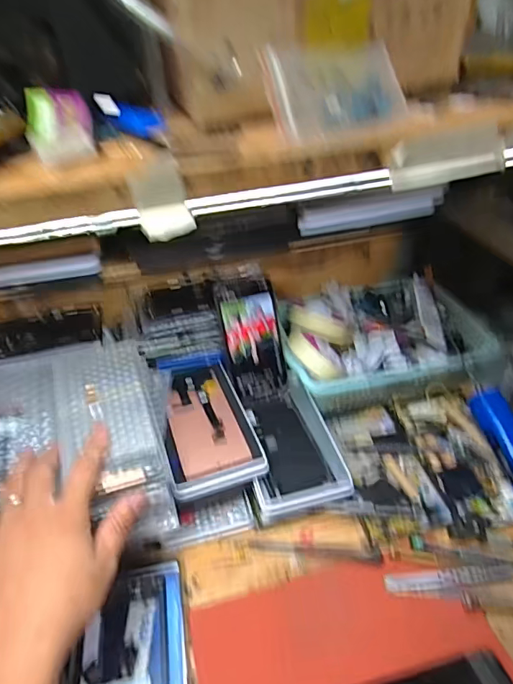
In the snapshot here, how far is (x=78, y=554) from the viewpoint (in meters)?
0.354

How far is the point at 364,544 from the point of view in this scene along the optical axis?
1.550 feet

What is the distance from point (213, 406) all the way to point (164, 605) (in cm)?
20.7

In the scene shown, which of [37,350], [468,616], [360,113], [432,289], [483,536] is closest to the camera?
[360,113]

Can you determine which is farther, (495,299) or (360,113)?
(495,299)

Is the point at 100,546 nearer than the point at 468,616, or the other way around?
the point at 100,546

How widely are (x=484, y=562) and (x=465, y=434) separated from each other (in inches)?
6.28

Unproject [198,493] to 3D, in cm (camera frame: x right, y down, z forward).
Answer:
(-5.8, 15.1, 46.9)

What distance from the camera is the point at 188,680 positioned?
1.281 feet

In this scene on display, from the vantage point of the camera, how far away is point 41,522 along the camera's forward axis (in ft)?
1.196

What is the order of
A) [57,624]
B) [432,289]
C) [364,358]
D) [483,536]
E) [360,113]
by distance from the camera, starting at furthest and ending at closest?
[432,289] → [364,358] → [483,536] → [57,624] → [360,113]

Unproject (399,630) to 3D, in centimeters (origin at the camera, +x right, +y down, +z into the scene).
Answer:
(12.7, 25.6, 42.0)

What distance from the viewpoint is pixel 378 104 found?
254 mm

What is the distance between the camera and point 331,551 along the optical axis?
47.3cm

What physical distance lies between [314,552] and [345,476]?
3.25 inches

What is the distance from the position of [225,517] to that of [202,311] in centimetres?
23.7

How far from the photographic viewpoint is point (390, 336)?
636mm

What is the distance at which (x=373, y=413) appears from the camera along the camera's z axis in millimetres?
602

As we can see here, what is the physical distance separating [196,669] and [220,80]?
0.443 metres

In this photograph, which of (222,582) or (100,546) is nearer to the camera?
(100,546)

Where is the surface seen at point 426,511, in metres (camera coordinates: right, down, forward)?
(0.178, 0.178, 0.497)

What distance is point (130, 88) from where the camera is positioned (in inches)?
11.37

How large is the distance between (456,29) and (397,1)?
0.133ft
